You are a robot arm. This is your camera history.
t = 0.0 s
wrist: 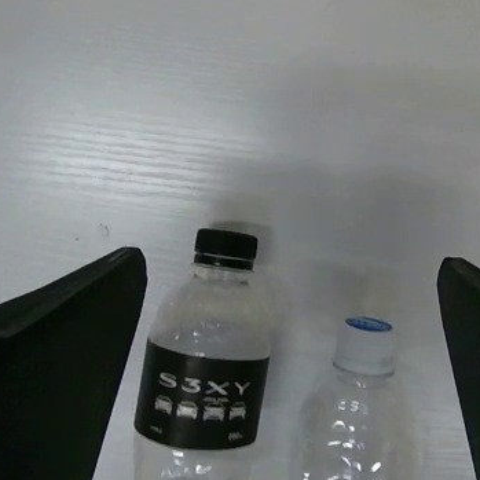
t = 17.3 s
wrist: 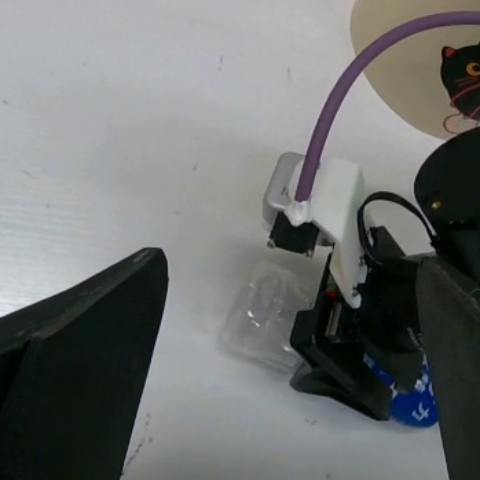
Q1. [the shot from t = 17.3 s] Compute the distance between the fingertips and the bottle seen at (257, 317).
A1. Approximately 26.9 cm.

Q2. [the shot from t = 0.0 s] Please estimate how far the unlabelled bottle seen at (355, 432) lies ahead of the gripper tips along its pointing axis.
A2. Approximately 1.6 cm.

